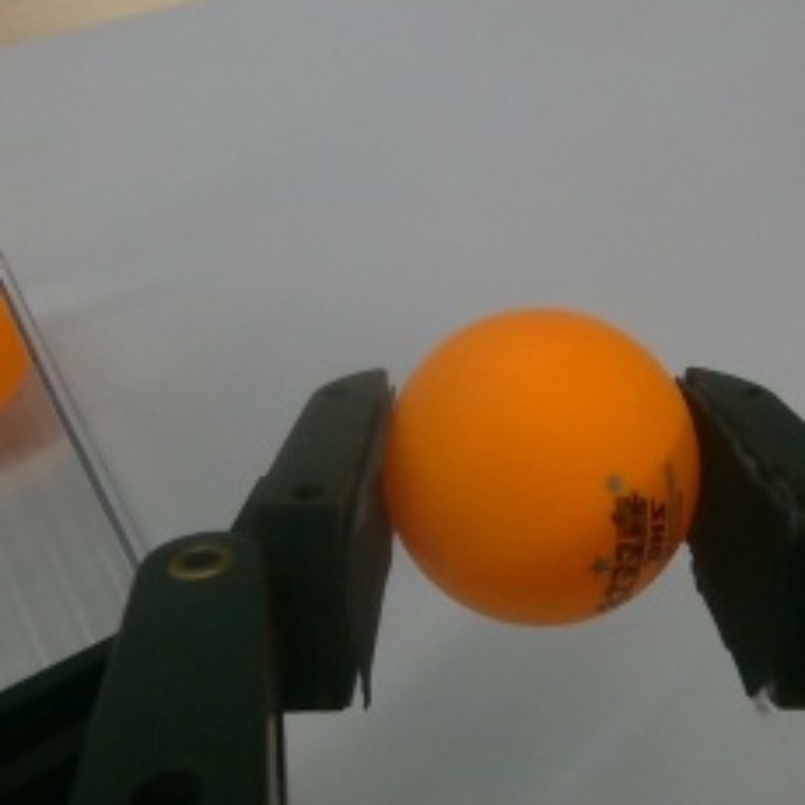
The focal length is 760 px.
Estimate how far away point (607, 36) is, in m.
0.336
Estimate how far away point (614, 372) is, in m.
0.074
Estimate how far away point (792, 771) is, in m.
0.197
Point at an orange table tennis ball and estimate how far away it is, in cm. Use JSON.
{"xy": [540, 446], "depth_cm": 7.0}
